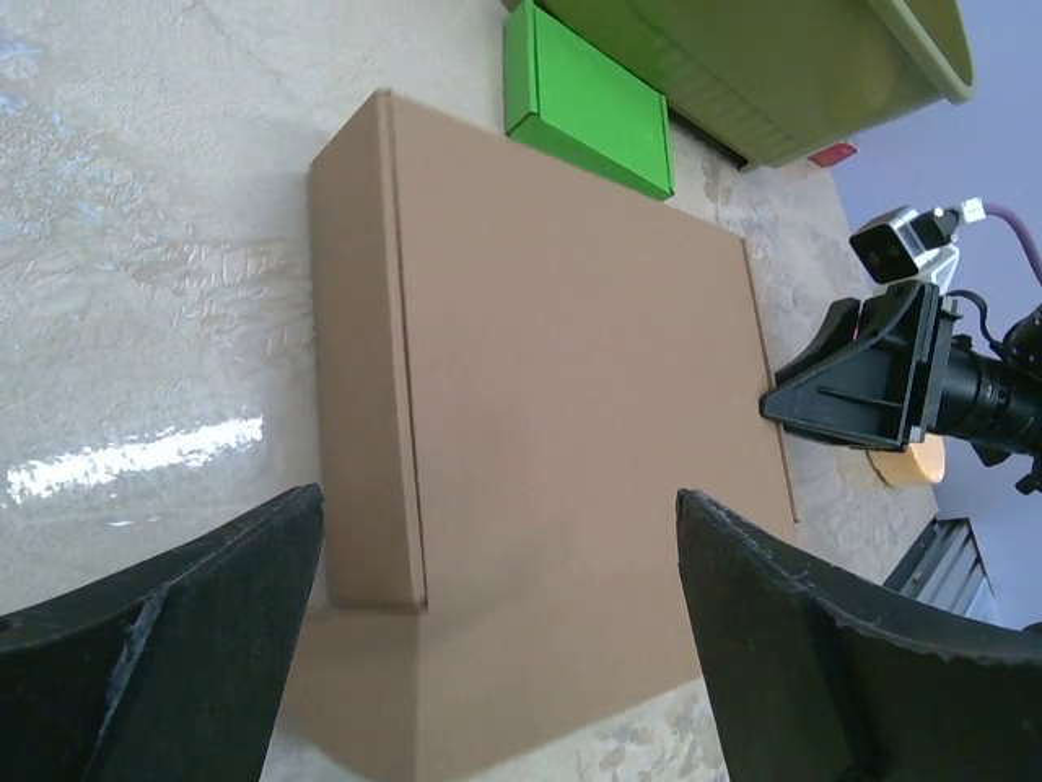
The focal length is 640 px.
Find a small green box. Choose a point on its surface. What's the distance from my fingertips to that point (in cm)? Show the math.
Where the fingertips would meet: at (496, 501), depth ≈ 14.8 cm
Small green box: at (577, 106), depth ≈ 37.5 cm
Ahead = object depth - fingertip depth = 37.5 - 14.8 = 22.7 cm
Right of the fingertips ≈ 3.5 cm
Down from the fingertips ≈ -19.6 cm
Straight-line distance = √(ahead² + right² + down²) = √(22.7² + 3.5² + (-19.6)²) = 30.2 cm
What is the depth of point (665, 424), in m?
0.303
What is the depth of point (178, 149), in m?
0.240
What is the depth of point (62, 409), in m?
0.198
